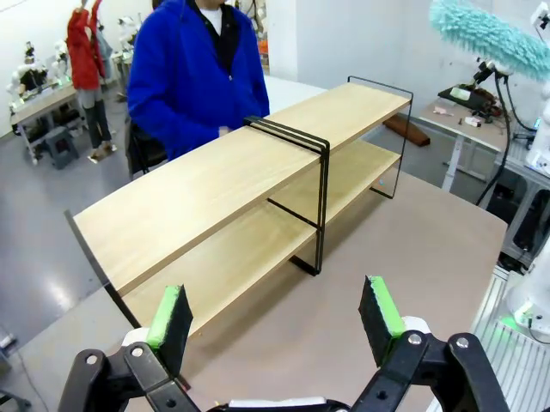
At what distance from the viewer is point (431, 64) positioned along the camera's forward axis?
285.2 centimetres

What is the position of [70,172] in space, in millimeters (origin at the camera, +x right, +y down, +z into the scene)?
(-2170, -399, 2796)

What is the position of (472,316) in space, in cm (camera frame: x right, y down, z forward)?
(48.0, 25.7, 62.1)

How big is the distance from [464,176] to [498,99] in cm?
82.7

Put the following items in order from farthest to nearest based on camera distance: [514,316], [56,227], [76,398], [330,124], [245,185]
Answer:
[56,227] → [514,316] → [330,124] → [245,185] → [76,398]

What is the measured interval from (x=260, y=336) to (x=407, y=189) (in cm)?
70.2

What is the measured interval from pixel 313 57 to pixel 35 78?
3.454m

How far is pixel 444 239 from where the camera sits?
0.822 meters

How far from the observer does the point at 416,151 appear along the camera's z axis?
2949mm

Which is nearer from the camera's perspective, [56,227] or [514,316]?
[514,316]

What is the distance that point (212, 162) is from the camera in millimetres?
531

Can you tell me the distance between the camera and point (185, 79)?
2.586 feet

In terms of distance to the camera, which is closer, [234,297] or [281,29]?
[234,297]

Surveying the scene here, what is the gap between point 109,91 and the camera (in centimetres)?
443.0

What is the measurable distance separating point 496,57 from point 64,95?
11.649 ft

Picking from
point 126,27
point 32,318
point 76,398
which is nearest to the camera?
point 76,398

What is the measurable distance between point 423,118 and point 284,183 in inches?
61.50

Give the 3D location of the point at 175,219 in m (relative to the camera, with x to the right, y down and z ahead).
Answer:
(-0.140, 0.012, 0.425)

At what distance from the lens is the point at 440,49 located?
2690 mm

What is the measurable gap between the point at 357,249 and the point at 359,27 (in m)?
2.310

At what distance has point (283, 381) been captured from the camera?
0.554 meters

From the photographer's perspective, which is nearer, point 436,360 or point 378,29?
point 436,360

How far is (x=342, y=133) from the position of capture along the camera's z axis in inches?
23.69
